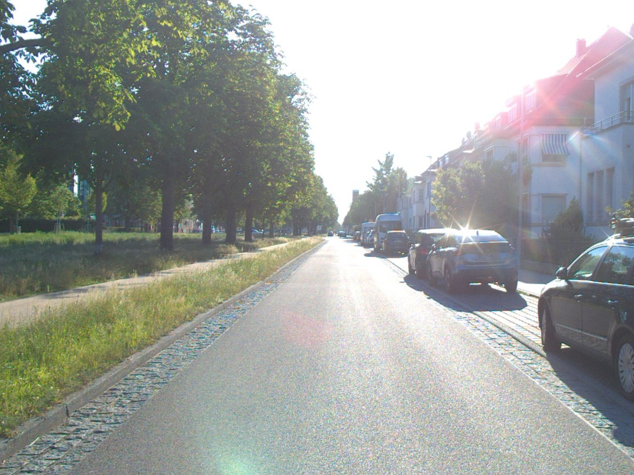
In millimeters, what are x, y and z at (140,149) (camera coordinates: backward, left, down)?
(-26013, 6390, -3027)

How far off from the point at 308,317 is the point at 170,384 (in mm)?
5276

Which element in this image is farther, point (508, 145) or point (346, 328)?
point (508, 145)

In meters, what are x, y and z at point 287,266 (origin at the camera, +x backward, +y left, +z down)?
(-30.29, 1.23, 1.18)

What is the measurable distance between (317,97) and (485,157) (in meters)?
11.4

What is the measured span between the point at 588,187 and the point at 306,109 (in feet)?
70.7

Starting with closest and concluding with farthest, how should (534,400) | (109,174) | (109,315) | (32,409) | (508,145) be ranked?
(32,409) → (534,400) → (109,315) → (109,174) → (508,145)

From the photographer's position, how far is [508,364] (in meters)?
8.34

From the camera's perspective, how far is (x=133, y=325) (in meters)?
8.76

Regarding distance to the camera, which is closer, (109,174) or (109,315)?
(109,315)

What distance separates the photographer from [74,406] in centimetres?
624

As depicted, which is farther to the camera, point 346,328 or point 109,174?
point 109,174

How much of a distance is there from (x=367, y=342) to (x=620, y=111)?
19501 millimetres

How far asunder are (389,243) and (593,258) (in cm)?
3628

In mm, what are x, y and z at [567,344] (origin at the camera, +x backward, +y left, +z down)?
(-8607, -3079, 1253)

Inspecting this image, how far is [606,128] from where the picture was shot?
23.7m

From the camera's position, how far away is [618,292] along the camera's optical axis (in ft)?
22.6

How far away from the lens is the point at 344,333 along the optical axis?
34.2 feet

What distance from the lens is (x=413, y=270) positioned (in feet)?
86.5

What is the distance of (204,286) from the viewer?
16.2m

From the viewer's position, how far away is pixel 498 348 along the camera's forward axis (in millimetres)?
9460

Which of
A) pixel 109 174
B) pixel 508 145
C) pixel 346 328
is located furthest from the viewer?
pixel 508 145

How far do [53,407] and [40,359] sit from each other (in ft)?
5.86
